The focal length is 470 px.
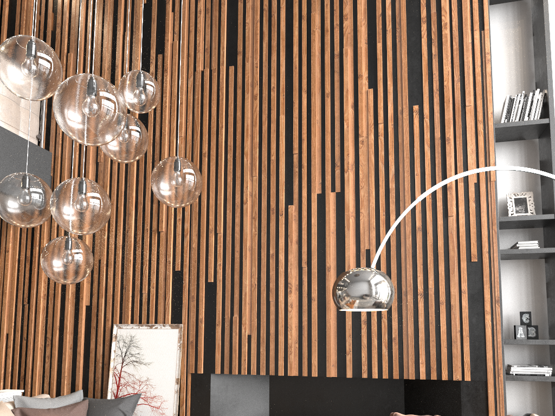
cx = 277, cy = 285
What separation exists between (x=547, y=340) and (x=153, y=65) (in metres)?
4.44

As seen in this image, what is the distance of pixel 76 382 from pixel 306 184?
2909mm

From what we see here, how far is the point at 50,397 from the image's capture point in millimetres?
4681

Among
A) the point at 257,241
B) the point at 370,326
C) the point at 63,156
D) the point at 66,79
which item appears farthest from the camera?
the point at 63,156

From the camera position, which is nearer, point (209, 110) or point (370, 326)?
point (370, 326)

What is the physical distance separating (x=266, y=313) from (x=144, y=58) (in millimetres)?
2924

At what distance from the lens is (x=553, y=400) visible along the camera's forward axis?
4.02m

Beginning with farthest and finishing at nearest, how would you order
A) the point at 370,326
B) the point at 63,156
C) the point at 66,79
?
the point at 63,156
the point at 370,326
the point at 66,79

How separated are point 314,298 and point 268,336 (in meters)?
0.54

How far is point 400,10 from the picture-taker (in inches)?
166

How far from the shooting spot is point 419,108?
409cm

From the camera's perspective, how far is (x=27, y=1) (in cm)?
528

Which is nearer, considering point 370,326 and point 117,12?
point 370,326

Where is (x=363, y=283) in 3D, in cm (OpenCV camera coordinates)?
(42, -1, 232)

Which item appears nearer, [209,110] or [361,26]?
[361,26]

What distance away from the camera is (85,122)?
5.10ft

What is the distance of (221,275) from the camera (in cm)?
437

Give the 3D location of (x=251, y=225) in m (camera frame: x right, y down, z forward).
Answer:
(-0.24, -0.55, 4.36)

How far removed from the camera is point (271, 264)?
4.26 m

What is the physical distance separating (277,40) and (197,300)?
2569mm

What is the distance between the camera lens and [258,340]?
4.24m

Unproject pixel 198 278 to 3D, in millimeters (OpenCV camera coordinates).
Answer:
(-739, -66, 4446)

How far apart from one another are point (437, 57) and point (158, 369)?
3.70m
